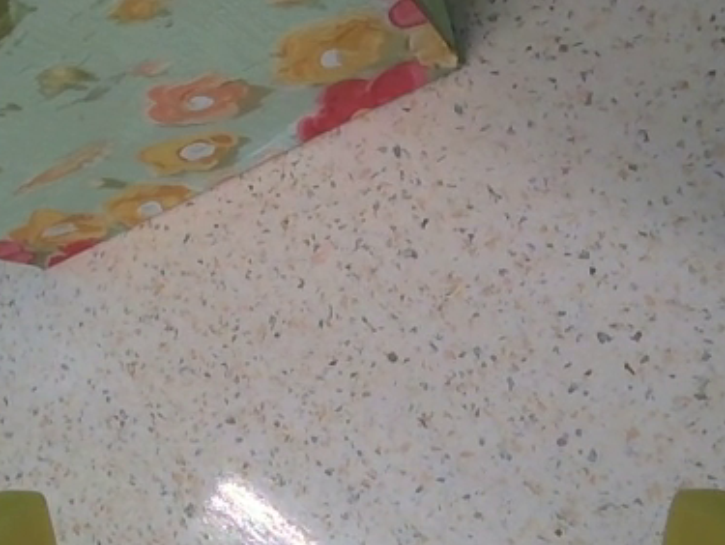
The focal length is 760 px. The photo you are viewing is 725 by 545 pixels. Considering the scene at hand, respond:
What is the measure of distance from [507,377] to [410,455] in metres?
0.042

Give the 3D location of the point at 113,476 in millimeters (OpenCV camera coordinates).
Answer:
(-102, 83, 309)

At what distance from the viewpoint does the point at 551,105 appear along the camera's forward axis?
0.254 meters

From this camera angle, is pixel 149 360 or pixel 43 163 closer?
pixel 43 163

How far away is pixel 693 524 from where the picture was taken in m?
0.088

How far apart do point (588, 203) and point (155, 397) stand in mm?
183

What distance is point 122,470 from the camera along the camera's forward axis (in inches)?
12.11

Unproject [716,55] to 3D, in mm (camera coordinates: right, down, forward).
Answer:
(110, -68, 235)

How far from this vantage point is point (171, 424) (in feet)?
0.987

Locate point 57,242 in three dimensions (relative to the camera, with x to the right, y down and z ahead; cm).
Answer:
(-13.1, -1.3, 32.0)

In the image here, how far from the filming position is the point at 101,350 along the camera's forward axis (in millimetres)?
322

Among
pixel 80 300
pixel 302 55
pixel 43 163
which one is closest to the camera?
pixel 302 55

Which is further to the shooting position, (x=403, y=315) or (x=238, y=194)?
(x=238, y=194)

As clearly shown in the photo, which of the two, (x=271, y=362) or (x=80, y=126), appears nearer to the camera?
(x=80, y=126)

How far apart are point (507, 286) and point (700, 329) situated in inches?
2.35

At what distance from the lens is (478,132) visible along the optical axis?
26.4cm

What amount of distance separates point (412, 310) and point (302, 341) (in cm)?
4.5

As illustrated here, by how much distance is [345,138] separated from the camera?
0.939 ft

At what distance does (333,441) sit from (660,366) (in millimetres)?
112

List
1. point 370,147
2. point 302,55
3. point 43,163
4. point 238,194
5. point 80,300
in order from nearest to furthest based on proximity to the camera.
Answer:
point 302,55 < point 43,163 < point 370,147 < point 238,194 < point 80,300

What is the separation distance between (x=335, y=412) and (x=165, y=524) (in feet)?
0.281

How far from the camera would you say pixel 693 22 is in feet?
0.784

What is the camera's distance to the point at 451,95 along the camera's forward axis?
0.270 m
